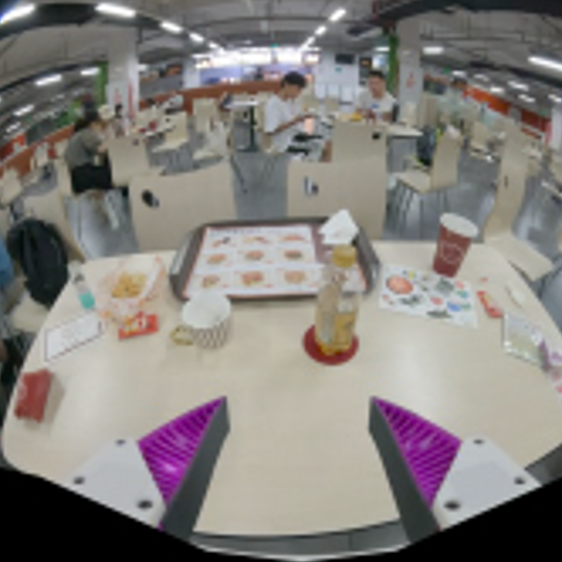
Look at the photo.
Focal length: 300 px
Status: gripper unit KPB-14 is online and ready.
> Check the photo: how much farther is the orange box located at (130, 292) than the surface at (482, 435) in cm?
21.5 cm.
> What margin of depth does the paper sheet located at (424, 299) have over the pale table located at (279, 424) in cm?
17.8 cm.
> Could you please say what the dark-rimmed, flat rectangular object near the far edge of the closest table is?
A serving tray
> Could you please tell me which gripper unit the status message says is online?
The gripper unit reported as online is KPB-14.
> At what distance from the camera does the round red coaster located at (330, 360) appear in cm?
44.0 cm.
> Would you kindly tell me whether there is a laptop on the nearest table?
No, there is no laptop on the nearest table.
> Work out which of the surface at (76, 438) and the surface at (326, 76) is closer to the camera.
The surface at (76, 438).
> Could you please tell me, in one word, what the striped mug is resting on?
Table
